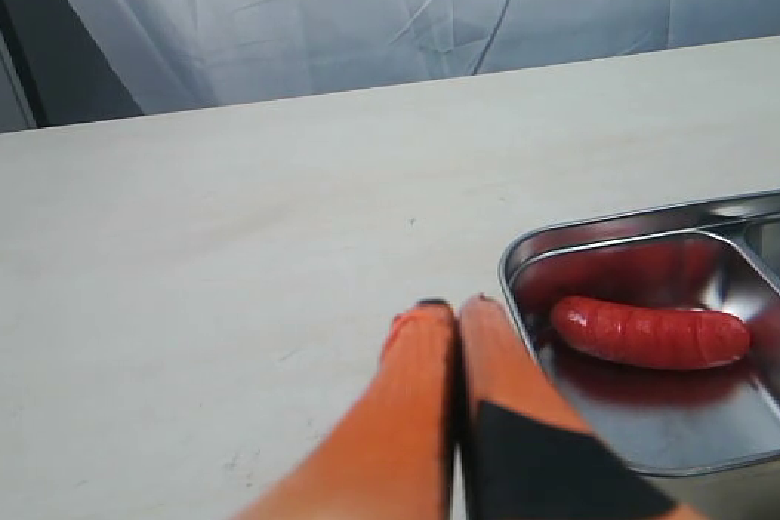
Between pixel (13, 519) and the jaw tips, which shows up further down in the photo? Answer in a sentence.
In the photo, pixel (13, 519) appears further down.
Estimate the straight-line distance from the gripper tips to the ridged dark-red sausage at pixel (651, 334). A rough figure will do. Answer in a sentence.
It measures 25 centimetres.
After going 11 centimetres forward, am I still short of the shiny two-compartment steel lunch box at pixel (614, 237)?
yes
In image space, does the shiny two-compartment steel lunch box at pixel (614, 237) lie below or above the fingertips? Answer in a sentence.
In the photo, the shiny two-compartment steel lunch box at pixel (614, 237) is above the fingertips.
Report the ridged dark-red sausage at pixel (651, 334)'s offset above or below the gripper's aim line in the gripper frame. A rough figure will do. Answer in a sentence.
Move 13 centimetres down.
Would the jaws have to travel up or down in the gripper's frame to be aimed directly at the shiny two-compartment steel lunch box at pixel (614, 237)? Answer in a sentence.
You'd move down.
